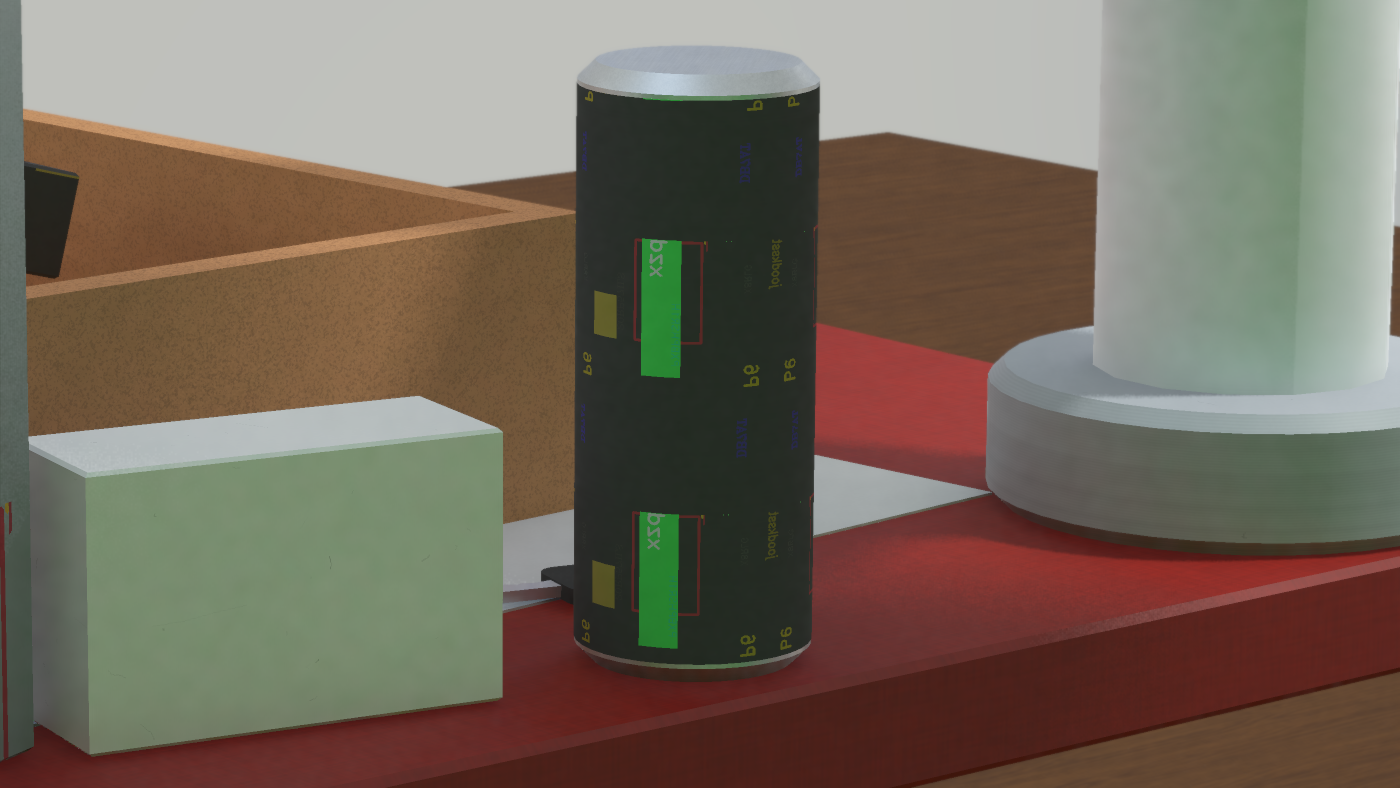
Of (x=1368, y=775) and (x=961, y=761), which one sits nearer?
(x=961, y=761)

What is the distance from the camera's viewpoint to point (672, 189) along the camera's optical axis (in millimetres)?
1083

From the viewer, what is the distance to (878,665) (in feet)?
3.690

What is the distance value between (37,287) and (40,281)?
24.9cm

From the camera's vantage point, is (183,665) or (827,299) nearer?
(183,665)

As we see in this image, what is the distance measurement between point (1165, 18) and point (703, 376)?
0.665ft

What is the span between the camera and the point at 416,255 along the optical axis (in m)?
1.217

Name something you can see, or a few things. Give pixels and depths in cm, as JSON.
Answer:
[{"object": "can", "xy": [695, 360], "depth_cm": 109.0}]

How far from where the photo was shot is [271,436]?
1.067 meters

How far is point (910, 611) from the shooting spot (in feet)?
3.846

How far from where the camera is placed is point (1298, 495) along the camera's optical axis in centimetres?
122.3

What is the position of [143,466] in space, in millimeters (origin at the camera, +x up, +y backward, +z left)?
(-15, -1038, 114)

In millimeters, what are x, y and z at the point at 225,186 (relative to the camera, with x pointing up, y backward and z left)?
(55, -1333, 125)

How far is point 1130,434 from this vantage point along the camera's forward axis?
1229mm

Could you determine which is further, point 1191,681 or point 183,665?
point 1191,681

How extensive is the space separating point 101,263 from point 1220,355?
31.9 cm

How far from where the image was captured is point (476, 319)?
123.4cm

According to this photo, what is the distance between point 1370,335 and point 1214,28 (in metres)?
0.090
